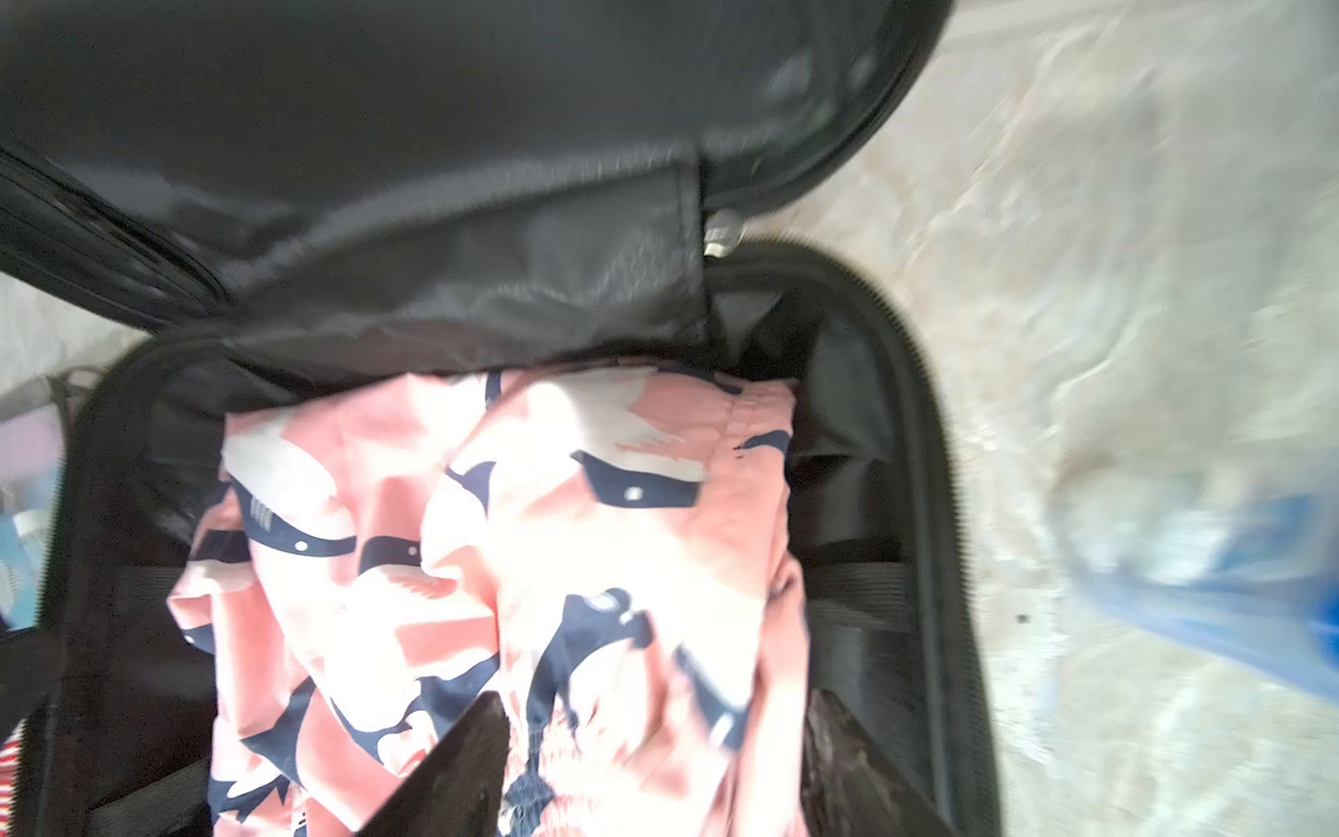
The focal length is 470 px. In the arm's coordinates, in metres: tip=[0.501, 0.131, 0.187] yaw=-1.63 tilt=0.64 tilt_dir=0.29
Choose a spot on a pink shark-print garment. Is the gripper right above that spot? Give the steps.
Pink shark-print garment: pixel (523, 536)
Spot straight below the gripper: (683, 644)
Gap right in the picture ~ -0.062 m
Gap up in the picture ~ 0.029 m
Picture right, in the arm's axes = (cos(yaw), sin(yaw)) = (cos(-1.63), sin(-1.63)) = (-0.059, -0.998)
Picture up, in the arm's axes = (-sin(yaw), cos(yaw)) = (0.998, -0.059)
Move = gap right * picture right + gap up * picture up = -0.062 * (-0.059, -0.998) + 0.029 * (0.998, -0.059) = (0.033, 0.060) m
Goal = tip + move = (0.501, 0.131) + (0.033, 0.060) = (0.534, 0.191) m
Distance to move = sqrt(0.033**2 + 0.060**2) = 0.068 m
Lined up (within 0.02 m)? 0.068 >= 0.02, so no
